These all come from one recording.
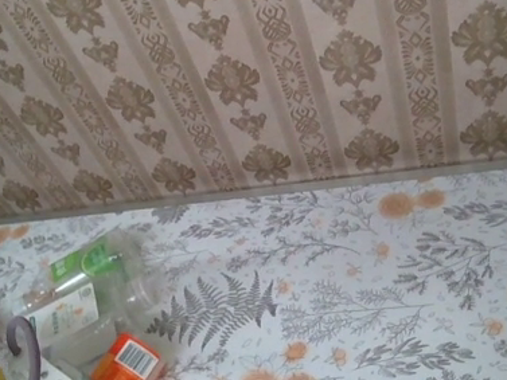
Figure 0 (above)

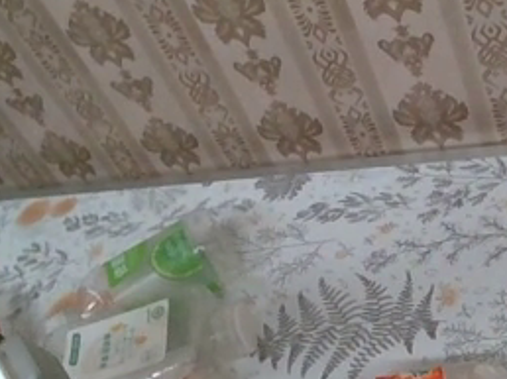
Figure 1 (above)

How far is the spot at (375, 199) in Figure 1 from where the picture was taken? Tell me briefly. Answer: 65.7 cm or so.
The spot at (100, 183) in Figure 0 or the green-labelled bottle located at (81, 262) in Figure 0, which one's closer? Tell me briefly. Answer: The green-labelled bottle located at (81, 262) in Figure 0 is closer to the camera.
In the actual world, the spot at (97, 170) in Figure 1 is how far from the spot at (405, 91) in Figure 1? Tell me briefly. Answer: About 38.6 cm apart.
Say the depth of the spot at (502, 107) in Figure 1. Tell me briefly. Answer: 63.8 cm.
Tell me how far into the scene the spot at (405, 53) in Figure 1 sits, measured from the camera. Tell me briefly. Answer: Maybe 63.5 cm.
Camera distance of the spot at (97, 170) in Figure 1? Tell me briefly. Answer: 89.0 cm or so.
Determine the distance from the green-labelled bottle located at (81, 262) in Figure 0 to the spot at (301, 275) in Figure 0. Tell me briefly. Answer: About 26.9 cm apart.
